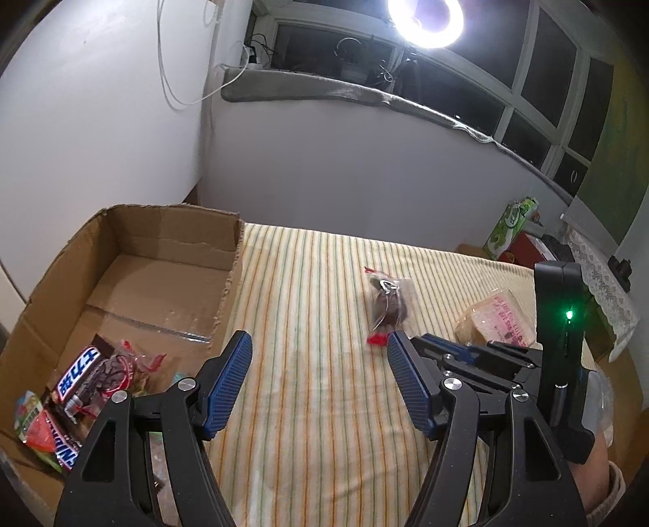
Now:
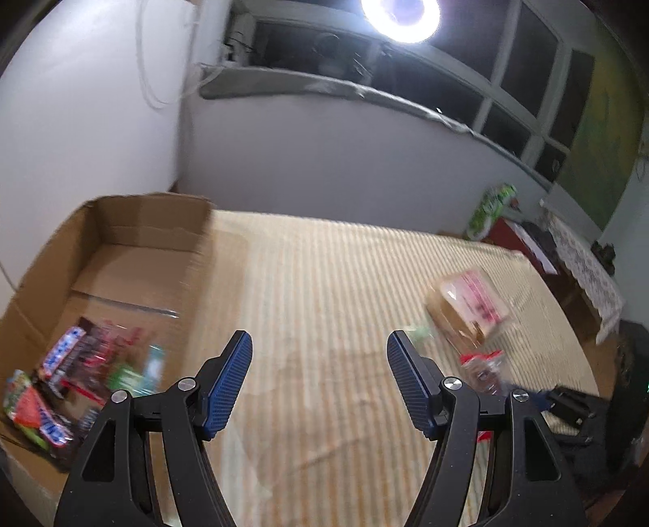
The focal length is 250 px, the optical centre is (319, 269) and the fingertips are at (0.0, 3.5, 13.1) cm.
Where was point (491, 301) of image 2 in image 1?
[519, 328]
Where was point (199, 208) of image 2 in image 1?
[225, 223]
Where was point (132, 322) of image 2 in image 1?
[152, 344]
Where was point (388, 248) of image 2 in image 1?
[420, 269]
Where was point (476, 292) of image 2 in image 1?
[505, 319]
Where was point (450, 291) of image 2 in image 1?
[481, 318]
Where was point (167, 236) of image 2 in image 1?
[190, 251]
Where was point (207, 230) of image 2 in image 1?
[233, 246]
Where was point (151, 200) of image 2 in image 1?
[172, 212]
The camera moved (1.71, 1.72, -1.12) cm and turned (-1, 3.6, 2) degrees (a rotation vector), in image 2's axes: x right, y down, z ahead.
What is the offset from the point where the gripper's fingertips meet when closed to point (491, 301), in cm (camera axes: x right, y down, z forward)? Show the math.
Same point in image 1: (519, 328)
Lens distortion: too large to triangulate
Estimated depth ≈ 23.5 cm
Right of the camera ≈ 19.7 cm
Down from the camera ≈ 3.7 cm
From the fingertips = (right, down, depth) - fingertips = (19.7, 3.7, 23.5) - (0.0, 3.5, 13.1) = (19.7, 0.2, 10.4) cm
Would the fingertips close on that exact spot? no
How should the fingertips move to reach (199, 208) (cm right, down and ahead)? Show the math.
Same point in image 1: (225, 223)
Lens distortion: too large to triangulate
Estimated depth ≈ 20.5 cm
Right of the camera ≈ -11.0 cm
Down from the camera ≈ -5.6 cm
From the fingertips = (right, down, depth) - fingertips = (-11.0, -5.6, 20.5) - (0.0, 3.5, 13.1) = (-11.0, -9.1, 7.4) cm
Would the fingertips close on that exact spot? no
